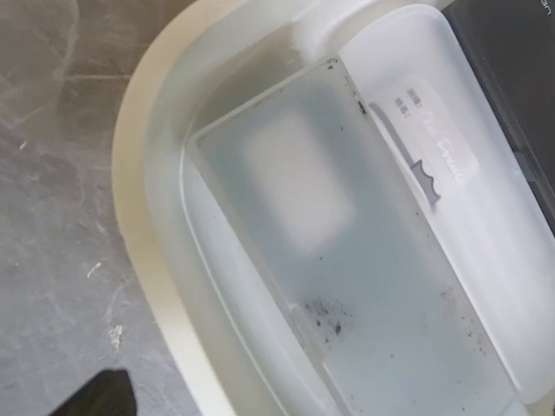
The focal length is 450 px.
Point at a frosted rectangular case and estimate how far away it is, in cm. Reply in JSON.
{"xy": [309, 186], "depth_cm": 18.2}
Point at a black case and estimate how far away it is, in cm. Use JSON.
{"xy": [506, 21], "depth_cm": 26.1}
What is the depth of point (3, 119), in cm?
18.9
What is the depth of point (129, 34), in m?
0.210
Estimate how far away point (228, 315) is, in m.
0.206
